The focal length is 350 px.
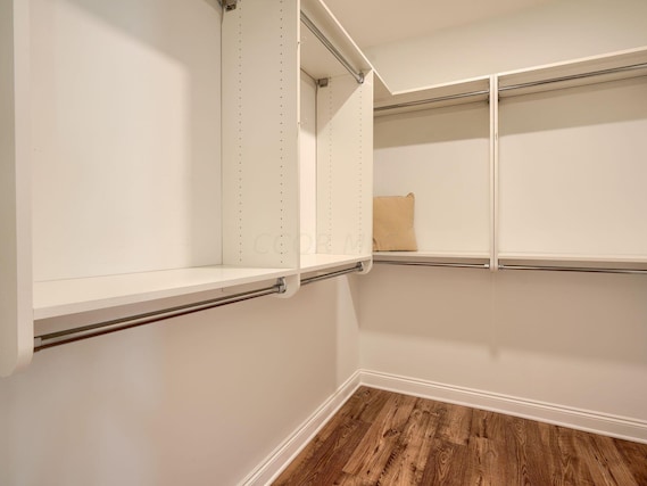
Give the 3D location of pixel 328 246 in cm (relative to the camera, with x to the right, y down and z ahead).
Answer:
(3, 2, 199)

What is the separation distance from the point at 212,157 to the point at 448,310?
73.3 inches

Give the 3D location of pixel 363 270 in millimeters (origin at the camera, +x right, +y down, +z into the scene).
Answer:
(231, 158, 2018)

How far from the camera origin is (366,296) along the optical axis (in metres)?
2.67

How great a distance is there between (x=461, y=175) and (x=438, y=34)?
983 millimetres

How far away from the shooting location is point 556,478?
1655mm

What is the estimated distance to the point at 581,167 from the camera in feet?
6.77

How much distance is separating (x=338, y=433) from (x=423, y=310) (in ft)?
3.27

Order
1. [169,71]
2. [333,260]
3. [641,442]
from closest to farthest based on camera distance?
[169,71], [333,260], [641,442]

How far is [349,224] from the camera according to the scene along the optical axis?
195 centimetres

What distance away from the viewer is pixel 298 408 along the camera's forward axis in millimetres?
1891

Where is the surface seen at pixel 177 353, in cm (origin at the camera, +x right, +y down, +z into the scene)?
(-49, 37, 119)

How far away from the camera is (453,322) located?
2402mm

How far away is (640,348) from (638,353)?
3cm

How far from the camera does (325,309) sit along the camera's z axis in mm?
2182

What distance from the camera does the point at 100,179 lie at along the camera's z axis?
0.96 m

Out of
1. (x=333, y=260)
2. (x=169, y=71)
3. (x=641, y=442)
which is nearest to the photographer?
(x=169, y=71)

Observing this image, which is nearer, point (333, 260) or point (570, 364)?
point (333, 260)

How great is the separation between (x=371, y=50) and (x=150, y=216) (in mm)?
2215

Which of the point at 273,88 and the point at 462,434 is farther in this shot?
the point at 462,434

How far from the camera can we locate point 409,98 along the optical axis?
2.27 m

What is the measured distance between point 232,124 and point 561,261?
6.48 feet
